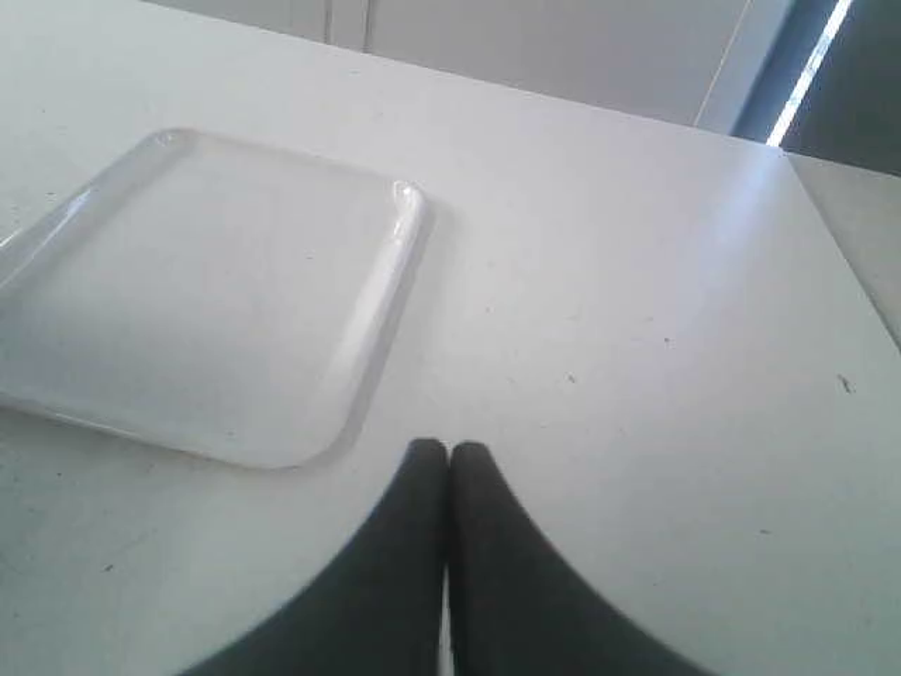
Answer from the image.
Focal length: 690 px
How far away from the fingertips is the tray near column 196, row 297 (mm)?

approximately 287 millimetres

